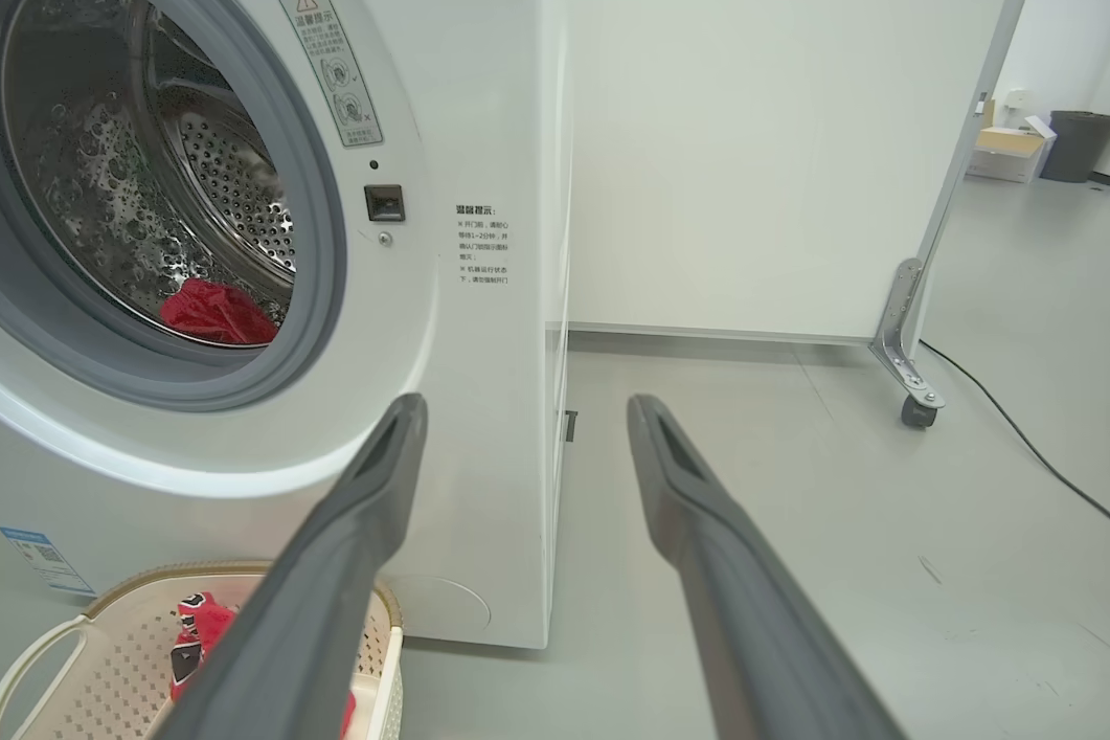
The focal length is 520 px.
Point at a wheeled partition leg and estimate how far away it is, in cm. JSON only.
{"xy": [923, 403], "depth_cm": 76.1}
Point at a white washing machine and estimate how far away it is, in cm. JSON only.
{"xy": [291, 144], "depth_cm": 27.1}
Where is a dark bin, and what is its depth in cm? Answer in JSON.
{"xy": [1077, 160], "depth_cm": 204.1}
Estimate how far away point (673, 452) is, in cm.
8.8
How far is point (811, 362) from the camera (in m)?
0.95
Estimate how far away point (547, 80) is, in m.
0.24
